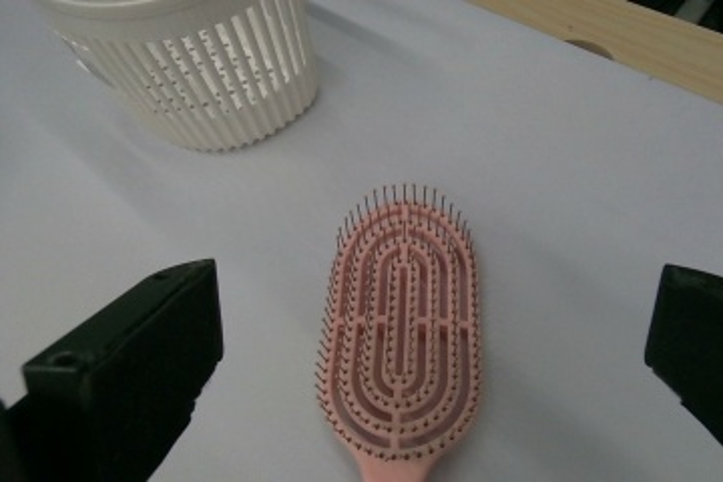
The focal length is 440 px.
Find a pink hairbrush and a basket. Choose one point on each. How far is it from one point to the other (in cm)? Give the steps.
Pink hairbrush: pixel (402, 326), depth ≈ 20.2 cm
Basket: pixel (189, 69), depth ≈ 21.3 cm
Difference across the image ≈ 16.1 cm
Depth difference = 21.3 - 20.2 = 1.1 cm
Straight-line distance = sqrt(difference across the image^2 + depth difference^2) = sqrt(16.1^2 + 1.1^2) = 16.1 cm
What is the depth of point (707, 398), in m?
0.08
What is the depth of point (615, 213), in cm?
22.8
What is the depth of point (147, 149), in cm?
27.6
